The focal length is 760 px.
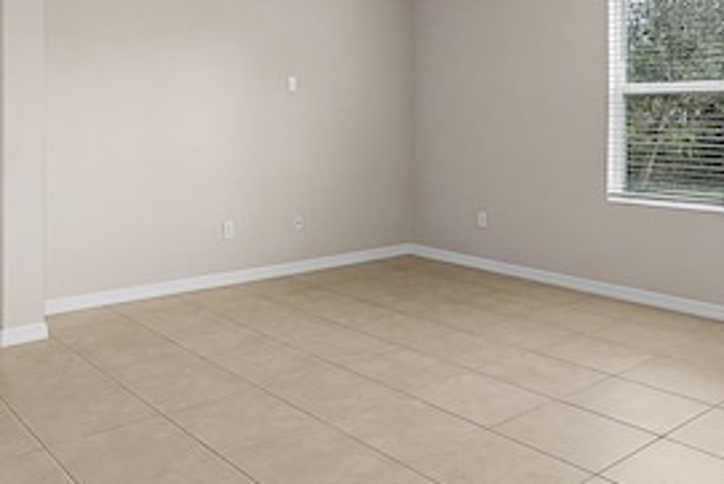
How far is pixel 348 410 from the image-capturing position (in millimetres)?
3403

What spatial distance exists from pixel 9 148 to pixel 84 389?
1.45 meters

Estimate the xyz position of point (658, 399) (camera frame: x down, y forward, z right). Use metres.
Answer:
(0.68, 3.58, 1.32)

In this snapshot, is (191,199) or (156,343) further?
(191,199)

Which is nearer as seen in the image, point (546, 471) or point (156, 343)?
point (546, 471)

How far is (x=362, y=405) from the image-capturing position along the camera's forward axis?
136 inches

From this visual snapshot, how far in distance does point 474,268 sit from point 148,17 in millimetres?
3244

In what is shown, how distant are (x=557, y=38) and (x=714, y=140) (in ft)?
4.30

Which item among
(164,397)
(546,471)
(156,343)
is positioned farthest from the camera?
(156,343)

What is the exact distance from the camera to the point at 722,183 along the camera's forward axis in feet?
16.1

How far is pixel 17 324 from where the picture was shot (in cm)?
425

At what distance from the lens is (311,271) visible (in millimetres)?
6219

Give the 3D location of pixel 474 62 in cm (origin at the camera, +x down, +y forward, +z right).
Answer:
(-149, 613, 92)

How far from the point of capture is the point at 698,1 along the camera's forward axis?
15.8 feet

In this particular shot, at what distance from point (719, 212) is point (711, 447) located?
2154 millimetres

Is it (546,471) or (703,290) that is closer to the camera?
(546,471)

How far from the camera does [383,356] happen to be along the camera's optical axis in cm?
413

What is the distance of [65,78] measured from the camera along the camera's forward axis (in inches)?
184

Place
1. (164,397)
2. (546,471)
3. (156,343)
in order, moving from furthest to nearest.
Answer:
(156,343), (164,397), (546,471)

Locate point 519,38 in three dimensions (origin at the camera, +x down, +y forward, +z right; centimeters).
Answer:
(-158, 573, 122)

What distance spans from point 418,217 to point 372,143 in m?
0.84

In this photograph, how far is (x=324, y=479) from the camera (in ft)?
9.14

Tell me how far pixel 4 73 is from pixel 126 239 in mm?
1480
